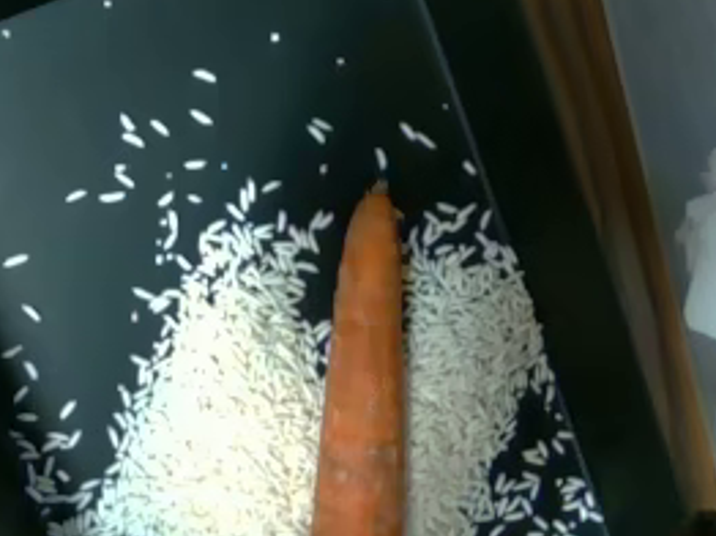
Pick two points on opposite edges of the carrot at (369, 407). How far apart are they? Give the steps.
Real size ≈ 2.2 cm
Edges: (326, 404), (403, 410)
Apparent size = √((403 − 326)² + (410 − 404)²) = 77 px
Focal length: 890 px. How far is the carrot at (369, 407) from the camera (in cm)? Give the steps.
Depth = focal length × real size ÷ apparent size = 890 × 2.2 ÷ 77 = 25.4 cm
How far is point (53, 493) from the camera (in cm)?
26.9
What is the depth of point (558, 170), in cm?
24.9
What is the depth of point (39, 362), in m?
0.264
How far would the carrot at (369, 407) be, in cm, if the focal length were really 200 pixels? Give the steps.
Depth = focal length × real size ÷ apparent size = 200 × 2.2 ÷ 77 = 5.7 cm
